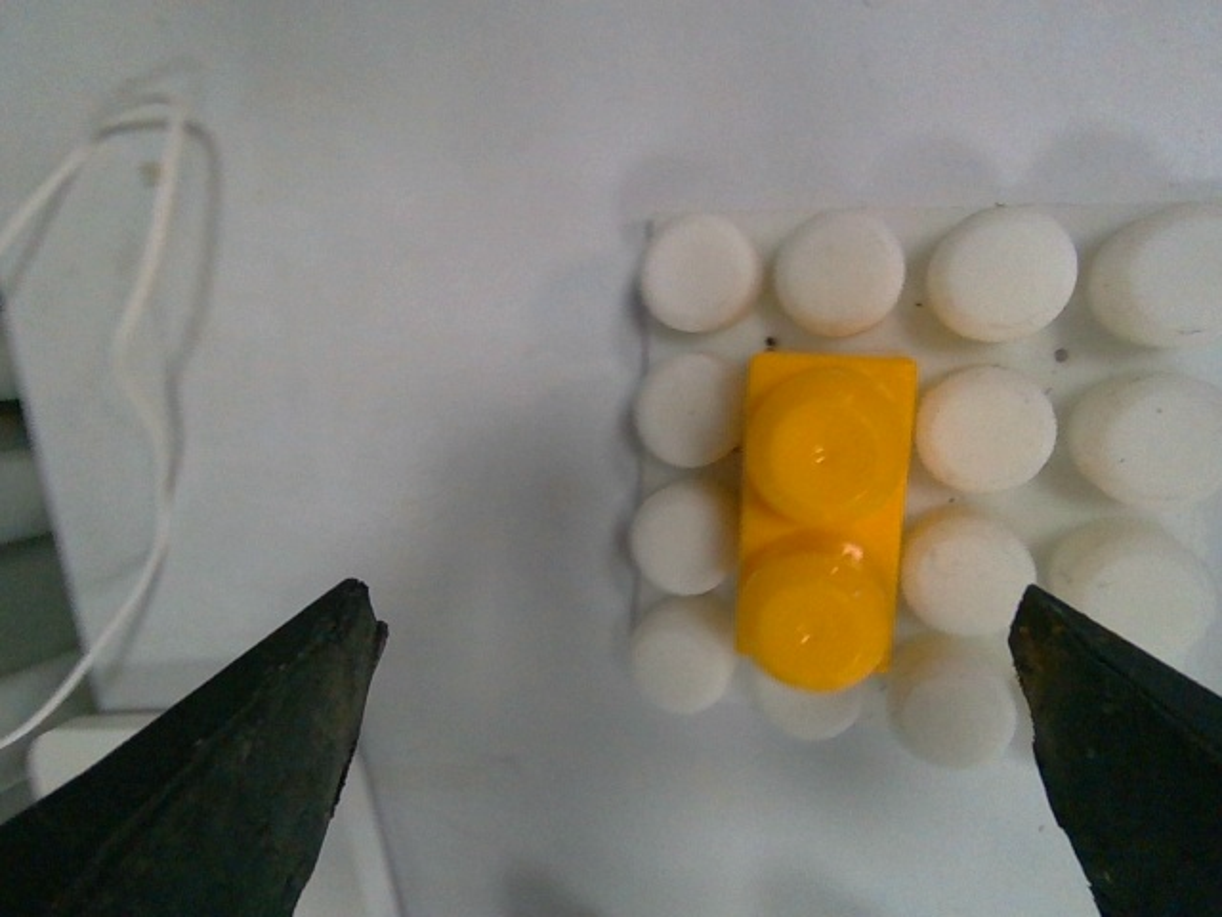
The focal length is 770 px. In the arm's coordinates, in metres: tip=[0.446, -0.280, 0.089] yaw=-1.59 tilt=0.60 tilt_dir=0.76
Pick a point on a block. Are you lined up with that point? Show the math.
Block: at (821, 518)
Where the gripper would land if lowered straight down: (771, 544)
Error right in the picture ≈ 0.010 m
Error up in the picture ≈ 0.007 m
Picture right, in the arm's axes = (cos(yaw), sin(yaw)) = (cos(-1.59), sin(-1.59)) = (-0.019, -1.000)
Picture up, in the arm's axes = (-sin(yaw), cos(yaw)) = (1.000, -0.019)
Move = error right × picture right + error up × picture up = 0.010 × (-0.019, -1.000) + 0.007 × (1.000, -0.019) = (0.007, -0.010) m
Target = tip + move = (0.446, -0.280) + (0.007, -0.010) = (0.453, -0.290) m
Distance to move = √(0.007² + (-0.010)²) = 0.012 m
Lined up (within 0.02 m)? 0.012 < 0.02, so yes
